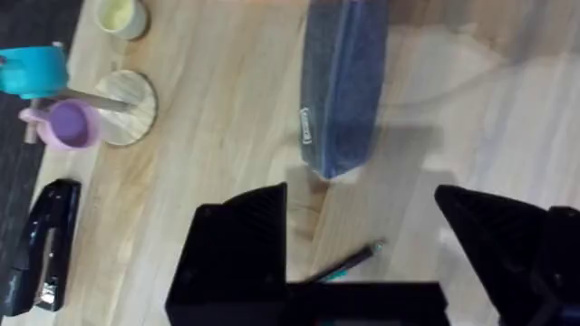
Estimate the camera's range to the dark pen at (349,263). 14.9 in
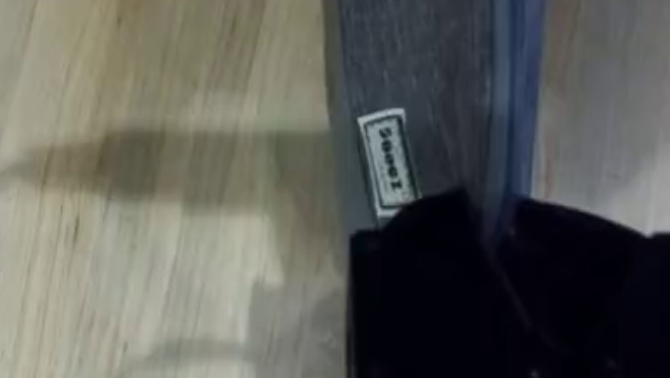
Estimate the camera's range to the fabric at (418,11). 8.5 in
